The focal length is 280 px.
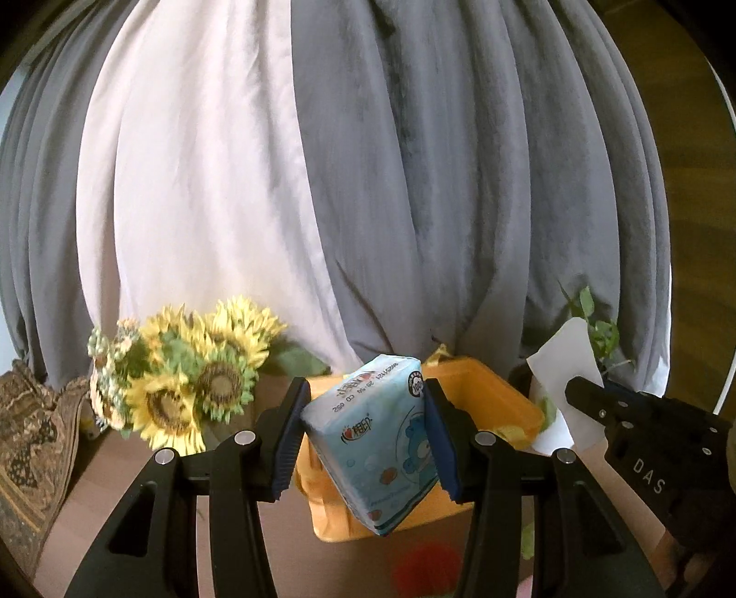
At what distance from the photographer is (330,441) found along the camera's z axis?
0.083 m

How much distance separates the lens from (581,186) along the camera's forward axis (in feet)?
1.138

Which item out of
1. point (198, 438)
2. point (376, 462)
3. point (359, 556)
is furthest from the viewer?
point (359, 556)

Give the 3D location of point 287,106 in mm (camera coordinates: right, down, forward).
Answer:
(-133, -326, 385)

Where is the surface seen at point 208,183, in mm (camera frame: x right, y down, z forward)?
(-241, -180, 359)

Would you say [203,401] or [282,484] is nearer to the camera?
[282,484]

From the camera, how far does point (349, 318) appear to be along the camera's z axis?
1.678 feet

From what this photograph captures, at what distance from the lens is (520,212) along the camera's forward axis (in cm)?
35.8

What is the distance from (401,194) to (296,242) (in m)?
0.168

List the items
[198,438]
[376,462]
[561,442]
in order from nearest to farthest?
1. [376,462]
2. [198,438]
3. [561,442]

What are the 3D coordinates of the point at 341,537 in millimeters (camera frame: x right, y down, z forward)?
(-31, 284, 251)

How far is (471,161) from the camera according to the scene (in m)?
0.414

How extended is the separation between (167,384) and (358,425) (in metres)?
0.209

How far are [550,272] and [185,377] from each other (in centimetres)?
55.2

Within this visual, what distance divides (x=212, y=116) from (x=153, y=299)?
0.300 metres

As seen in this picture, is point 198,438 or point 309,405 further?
point 198,438

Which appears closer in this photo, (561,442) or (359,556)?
(359,556)

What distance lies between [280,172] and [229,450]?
41.1 centimetres

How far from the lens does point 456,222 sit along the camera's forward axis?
41.9cm

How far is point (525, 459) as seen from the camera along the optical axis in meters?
0.064

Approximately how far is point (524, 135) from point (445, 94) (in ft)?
0.451

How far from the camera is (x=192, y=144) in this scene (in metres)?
0.330

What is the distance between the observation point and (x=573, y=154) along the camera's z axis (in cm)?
33.6
